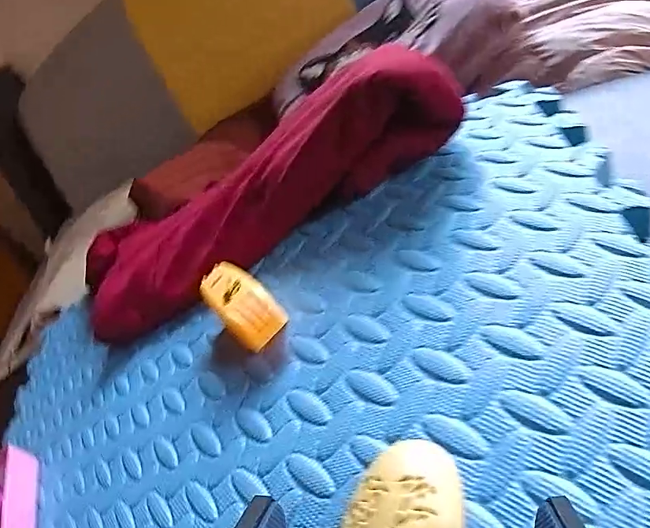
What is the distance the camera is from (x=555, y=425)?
0.488 ft

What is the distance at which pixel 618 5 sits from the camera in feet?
1.24

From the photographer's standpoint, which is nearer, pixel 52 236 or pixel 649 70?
pixel 649 70

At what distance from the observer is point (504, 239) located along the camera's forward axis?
227 millimetres

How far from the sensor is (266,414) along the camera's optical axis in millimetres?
224

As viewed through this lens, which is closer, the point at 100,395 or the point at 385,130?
the point at 385,130

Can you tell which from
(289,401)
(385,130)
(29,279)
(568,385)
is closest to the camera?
(568,385)

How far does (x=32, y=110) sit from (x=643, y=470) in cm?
122.2

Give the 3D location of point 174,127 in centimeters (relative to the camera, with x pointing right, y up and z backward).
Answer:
(-30.6, 28.4, -92.1)

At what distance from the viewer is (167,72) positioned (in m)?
0.87

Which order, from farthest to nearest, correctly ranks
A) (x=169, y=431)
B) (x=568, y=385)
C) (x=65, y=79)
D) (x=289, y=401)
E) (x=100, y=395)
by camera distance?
(x=65, y=79), (x=100, y=395), (x=169, y=431), (x=289, y=401), (x=568, y=385)

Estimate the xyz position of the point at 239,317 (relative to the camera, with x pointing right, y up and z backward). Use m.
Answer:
(-0.043, -0.025, -0.240)

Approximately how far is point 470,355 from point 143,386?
0.22 m

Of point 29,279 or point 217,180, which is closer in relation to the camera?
point 217,180

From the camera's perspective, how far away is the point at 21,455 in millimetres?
306

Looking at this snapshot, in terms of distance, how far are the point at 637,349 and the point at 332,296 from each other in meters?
0.16

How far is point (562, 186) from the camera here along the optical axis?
0.24 metres

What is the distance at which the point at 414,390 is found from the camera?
0.19m

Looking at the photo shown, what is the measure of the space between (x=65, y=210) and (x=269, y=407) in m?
1.10

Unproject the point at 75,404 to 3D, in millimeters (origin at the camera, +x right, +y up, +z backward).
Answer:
(-206, -100, -344)

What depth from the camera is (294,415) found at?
0.21 m

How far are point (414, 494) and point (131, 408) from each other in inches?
8.88

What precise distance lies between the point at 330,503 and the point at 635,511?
0.12m
